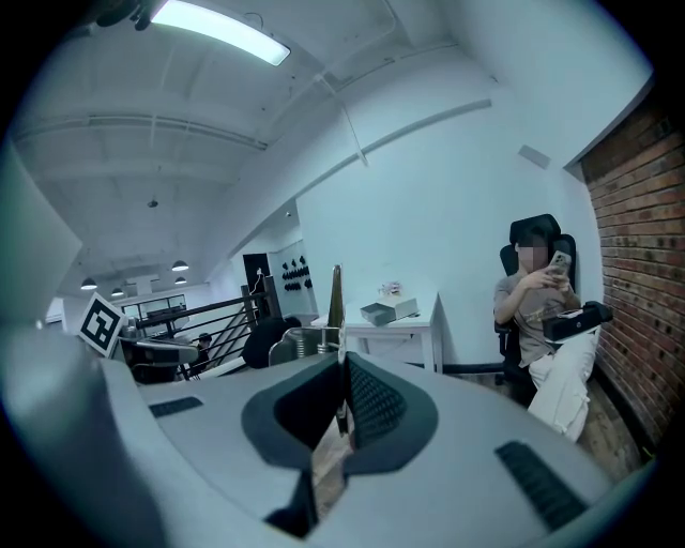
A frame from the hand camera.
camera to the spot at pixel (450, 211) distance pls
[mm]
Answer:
1056 millimetres.
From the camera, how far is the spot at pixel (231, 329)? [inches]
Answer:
126.3 inches.
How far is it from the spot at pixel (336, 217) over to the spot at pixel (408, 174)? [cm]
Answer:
81.0 centimetres.
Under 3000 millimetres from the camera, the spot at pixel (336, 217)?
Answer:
Yes.
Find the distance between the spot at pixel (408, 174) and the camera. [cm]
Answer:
118.1 centimetres.
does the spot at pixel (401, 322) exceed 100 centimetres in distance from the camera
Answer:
No.
